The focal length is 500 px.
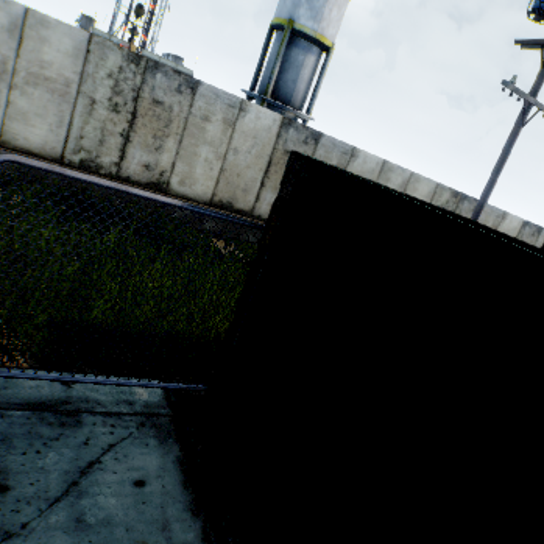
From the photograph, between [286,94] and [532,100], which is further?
[286,94]

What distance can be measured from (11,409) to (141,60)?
9.63m

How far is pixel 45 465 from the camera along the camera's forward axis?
4201mm

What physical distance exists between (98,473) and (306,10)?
103ft

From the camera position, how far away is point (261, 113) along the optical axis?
13.6 m

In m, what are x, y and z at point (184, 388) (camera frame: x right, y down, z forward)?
(-0.95, 1.31, 5.66)

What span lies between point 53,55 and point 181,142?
321cm

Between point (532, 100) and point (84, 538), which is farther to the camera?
point (532, 100)

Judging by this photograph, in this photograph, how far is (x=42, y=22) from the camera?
11.2m

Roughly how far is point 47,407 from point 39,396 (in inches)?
7.4

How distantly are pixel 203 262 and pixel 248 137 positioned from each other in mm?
4814

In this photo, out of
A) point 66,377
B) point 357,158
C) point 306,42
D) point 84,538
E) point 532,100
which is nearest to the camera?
point 84,538

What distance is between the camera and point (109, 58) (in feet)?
39.0

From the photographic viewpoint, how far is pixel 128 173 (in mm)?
12949

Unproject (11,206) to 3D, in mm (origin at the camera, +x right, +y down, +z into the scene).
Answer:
(-4940, -1240, 10220)

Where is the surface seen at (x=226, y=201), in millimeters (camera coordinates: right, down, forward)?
(-1192, -1931, 14135)

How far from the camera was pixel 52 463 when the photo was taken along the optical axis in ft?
13.9

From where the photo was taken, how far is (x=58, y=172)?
14.5ft

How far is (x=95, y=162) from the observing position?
12601 millimetres

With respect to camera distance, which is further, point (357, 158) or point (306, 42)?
point (306, 42)

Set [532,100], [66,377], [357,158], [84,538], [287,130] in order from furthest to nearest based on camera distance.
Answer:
1. [357,158]
2. [287,130]
3. [532,100]
4. [66,377]
5. [84,538]

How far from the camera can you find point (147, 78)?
40.4 feet

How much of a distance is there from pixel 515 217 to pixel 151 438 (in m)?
17.6
